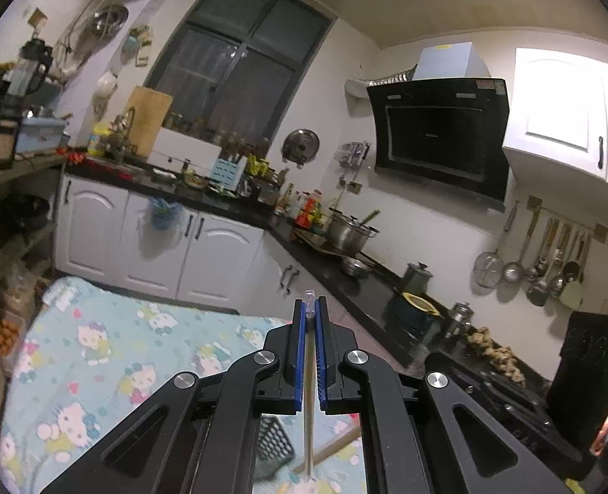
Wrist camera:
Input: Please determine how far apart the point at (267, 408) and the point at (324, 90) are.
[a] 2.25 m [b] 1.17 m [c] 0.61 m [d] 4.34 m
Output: [a] 2.25 m
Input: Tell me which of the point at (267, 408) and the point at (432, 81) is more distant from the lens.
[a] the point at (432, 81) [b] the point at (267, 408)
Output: [a] the point at (432, 81)
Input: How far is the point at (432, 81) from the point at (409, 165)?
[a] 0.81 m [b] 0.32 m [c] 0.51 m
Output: [c] 0.51 m
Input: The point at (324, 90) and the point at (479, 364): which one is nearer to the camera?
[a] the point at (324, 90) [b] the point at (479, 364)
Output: [b] the point at (479, 364)
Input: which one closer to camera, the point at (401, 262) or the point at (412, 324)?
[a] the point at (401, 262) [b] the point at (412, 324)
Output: [b] the point at (412, 324)
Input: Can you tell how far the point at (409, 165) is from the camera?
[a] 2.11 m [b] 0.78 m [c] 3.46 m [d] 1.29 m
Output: [d] 1.29 m
